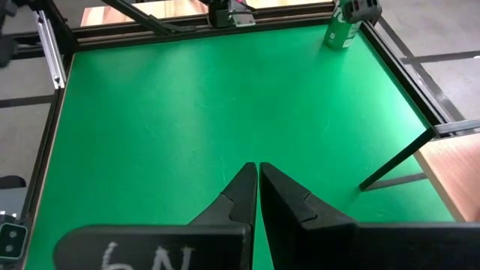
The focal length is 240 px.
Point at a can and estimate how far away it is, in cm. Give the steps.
Location: (342, 30)
Opposite edges: (330, 20), (358, 30)
Size in the image = sqrt((358 - 330)^2 + (30 - 20)^2) = 30 px
True size: about 6.5 cm
Distance = focal length * true size / size in the image = 240 * 6.5 / 30 = 52.0 cm
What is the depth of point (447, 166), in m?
0.27
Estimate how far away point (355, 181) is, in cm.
41.1
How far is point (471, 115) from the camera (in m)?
1.52
